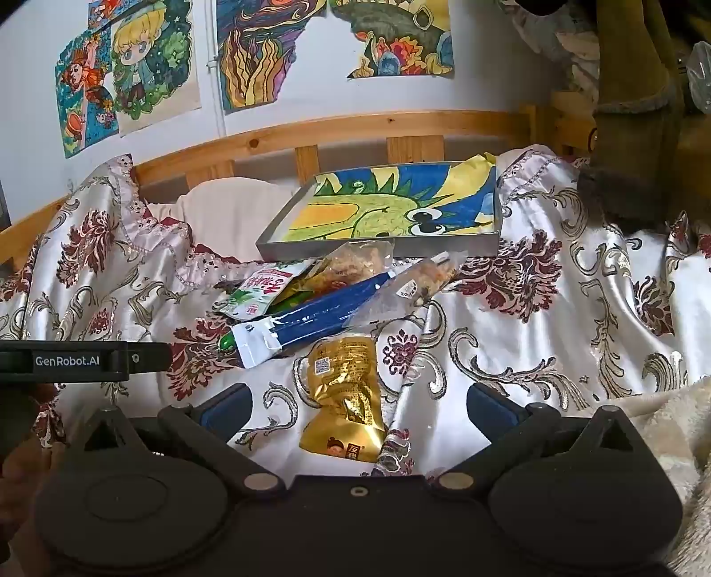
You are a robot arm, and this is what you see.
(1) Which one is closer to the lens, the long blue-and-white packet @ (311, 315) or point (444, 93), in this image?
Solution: The long blue-and-white packet @ (311, 315).
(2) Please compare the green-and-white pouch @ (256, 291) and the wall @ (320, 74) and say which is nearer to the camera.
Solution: The green-and-white pouch.
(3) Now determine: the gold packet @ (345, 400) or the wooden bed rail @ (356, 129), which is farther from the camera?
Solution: The wooden bed rail.
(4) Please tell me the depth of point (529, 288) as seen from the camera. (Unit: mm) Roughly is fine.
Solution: Around 301 mm.
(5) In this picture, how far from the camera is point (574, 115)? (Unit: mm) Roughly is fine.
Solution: Around 481 mm.
